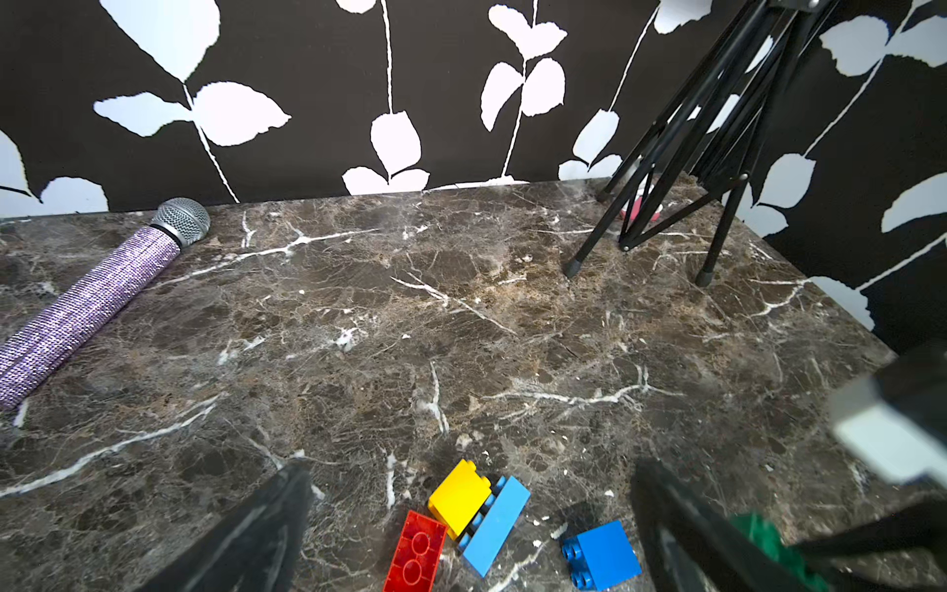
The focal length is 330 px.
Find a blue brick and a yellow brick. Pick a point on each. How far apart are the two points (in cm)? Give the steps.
Blue brick: pixel (600, 553), depth ≈ 24.4 cm
Yellow brick: pixel (455, 502), depth ≈ 25.2 cm
Difference in the image plane ≈ 11.1 cm
Depth difference = 25.2 - 24.4 = 0.8 cm
Straight-line distance = √(difference in the image plane² + depth difference²) = √(11.1² + 0.8²) = 11.1 cm
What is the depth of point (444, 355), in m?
0.36
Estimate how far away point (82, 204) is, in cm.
44.2
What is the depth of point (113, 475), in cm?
26.1
